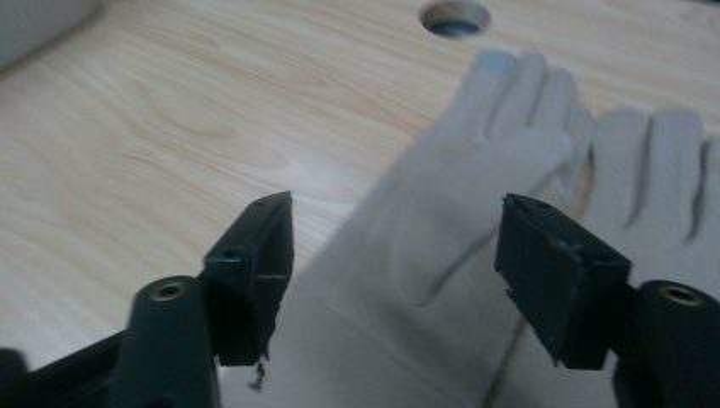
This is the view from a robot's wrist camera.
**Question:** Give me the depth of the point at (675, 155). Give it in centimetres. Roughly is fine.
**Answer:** 17

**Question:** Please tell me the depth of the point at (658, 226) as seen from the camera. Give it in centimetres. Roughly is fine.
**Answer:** 15

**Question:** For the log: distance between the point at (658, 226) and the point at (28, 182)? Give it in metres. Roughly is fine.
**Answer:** 0.33

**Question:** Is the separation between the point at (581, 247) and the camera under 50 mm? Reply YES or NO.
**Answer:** NO

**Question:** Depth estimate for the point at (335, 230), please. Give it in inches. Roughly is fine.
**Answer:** 7

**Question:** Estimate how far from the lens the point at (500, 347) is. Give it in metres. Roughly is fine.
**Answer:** 0.14

